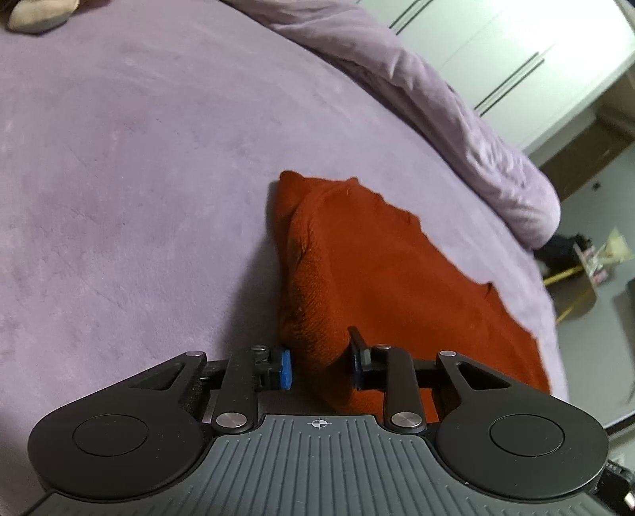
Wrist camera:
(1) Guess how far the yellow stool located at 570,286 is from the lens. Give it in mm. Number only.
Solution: 1756
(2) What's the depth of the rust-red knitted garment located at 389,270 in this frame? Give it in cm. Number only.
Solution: 24.8
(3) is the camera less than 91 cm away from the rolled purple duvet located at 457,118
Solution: yes
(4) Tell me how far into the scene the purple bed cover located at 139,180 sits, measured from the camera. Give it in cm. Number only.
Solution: 16.8
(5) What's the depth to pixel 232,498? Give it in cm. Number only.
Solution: 3.8
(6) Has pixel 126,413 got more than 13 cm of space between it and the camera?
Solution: no
